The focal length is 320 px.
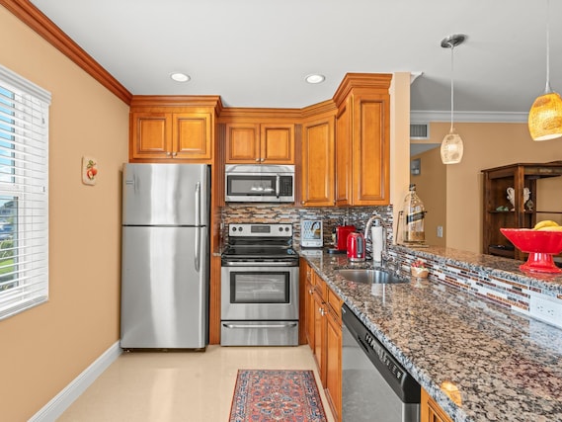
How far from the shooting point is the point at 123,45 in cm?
208

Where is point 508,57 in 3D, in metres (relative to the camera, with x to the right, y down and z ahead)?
(1.61, -1.09, 2.33)

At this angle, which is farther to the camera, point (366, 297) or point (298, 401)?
point (298, 401)

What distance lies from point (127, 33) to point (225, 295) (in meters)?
2.24

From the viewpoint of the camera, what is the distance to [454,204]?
3.77m

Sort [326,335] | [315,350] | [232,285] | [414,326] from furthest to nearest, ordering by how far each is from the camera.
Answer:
[232,285] > [315,350] > [326,335] > [414,326]

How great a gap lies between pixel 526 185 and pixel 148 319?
413 centimetres

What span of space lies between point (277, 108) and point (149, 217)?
67.4 inches

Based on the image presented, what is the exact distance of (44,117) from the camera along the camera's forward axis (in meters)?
1.87

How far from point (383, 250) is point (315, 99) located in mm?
1574

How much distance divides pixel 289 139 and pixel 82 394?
112 inches

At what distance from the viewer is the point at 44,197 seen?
1.87 meters

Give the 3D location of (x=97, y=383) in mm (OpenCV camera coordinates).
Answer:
(-1397, 1312, 2366)

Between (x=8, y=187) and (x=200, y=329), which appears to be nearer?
(x=8, y=187)

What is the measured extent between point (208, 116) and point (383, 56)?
165 centimetres

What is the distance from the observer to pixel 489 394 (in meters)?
0.72

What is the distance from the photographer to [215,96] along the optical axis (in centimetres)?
301

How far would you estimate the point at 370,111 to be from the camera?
261 cm

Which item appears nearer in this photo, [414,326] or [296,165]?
[414,326]

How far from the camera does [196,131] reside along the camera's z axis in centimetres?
311

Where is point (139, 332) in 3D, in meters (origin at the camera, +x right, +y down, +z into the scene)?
(-1.28, 1.10, 2.84)

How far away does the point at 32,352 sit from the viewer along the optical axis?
1738 millimetres

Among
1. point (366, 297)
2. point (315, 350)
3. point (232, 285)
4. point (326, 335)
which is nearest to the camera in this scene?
point (366, 297)
